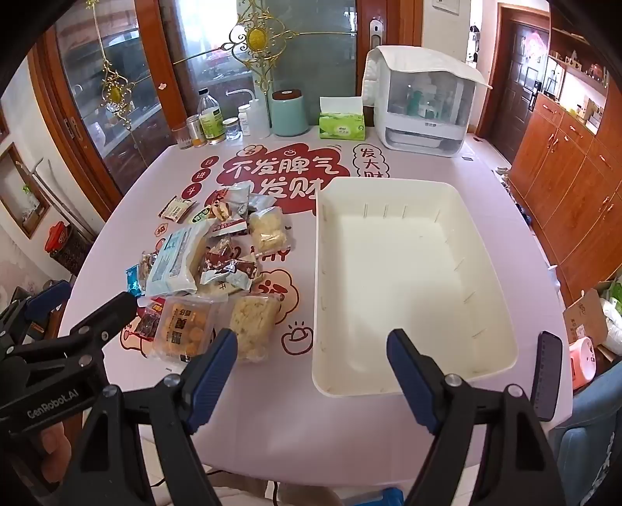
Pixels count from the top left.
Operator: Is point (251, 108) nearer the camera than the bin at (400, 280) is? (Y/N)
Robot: N
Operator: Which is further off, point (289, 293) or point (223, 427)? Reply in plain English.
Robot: Of point (289, 293) and point (223, 427), the one with the larger depth is point (289, 293).
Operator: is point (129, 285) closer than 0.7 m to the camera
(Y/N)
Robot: Y
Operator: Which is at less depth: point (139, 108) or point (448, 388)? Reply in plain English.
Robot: The nearer to the camera, of point (139, 108) and point (448, 388), is point (448, 388).
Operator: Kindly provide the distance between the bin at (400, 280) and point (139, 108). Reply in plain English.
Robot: The Euclidean distance from the bin at (400, 280) to point (139, 108) measures 2.104 m.
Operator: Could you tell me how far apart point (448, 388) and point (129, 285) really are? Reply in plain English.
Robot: In the real scene, point (448, 388) and point (129, 285) are separated by 0.479 m, point to point.
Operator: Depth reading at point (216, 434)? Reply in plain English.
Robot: The distance from the camera to point (216, 434) is 0.237 m.
